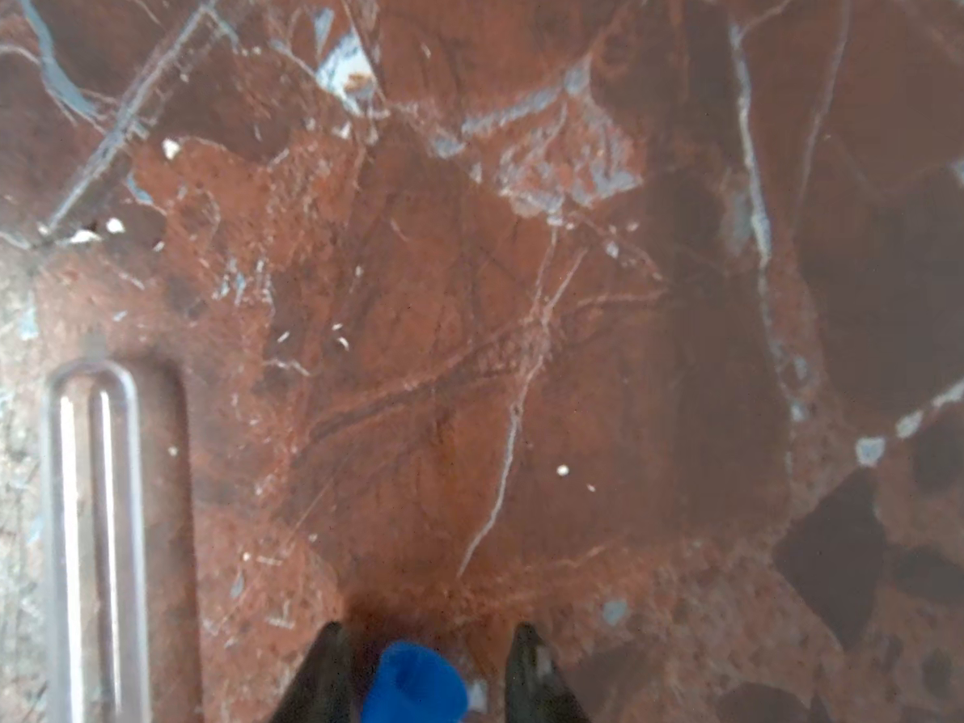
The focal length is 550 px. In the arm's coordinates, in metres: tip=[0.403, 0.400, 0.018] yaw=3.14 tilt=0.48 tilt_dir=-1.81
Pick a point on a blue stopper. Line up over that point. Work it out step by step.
Blue stopper: at (416, 702)
Where the gripper would land: (424, 637)
Error right in the image ≈ -0.002 m
Error up in the image ≈ -0.007 m
Image right, in the arm's axes = (cos(yaw), sin(yaw)) = (cos(3.14), sin(3.14)) = (-1.000, 0.002)
Image up, in the arm's axes = (-sin(yaw), cos(yaw)) = (-0.002, -1.000)
Move = error right × image right + error up × image up = -0.002 × (-1.000, 0.002) + (-0.007) × (-0.002, -1.000) = (0.002, 0.007) m
Target = tip + move = (0.403, 0.400) + (0.002, 0.007) = (0.405, 0.407) m
Length of the move = √(0.002² + 0.007²) = 0.007 m
Already lined up (within 0.02 m)? 0.007 < 0.02, so yes
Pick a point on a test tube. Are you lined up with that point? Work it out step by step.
Test tube: at (93, 476)
Where the gripper would land: (424, 637)
Error right in the image ≈ -0.056 m
Error up in the image ≈ 0.028 m
Image right, in the arm's axes = (cos(yaw), sin(yaw)) = (cos(3.14), sin(3.14)) = (-1.000, 0.002)
Image up, in the arm's axes = (-sin(yaw), cos(yaw)) = (-0.002, -1.000)
Move = error right × image right + error up × image up = -0.056 × (-1.000, 0.002) + 0.028 × (-0.002, -1.000) = (0.056, -0.028) m
Target = tip + move = (0.403, 0.400) + (0.056, -0.028) = (0.459, 0.372) m
Length of the move = √(0.056² + (-0.028)²) = 0.063 m
Lined up (within 0.02 m)? 0.063 ≥ 0.02, so no
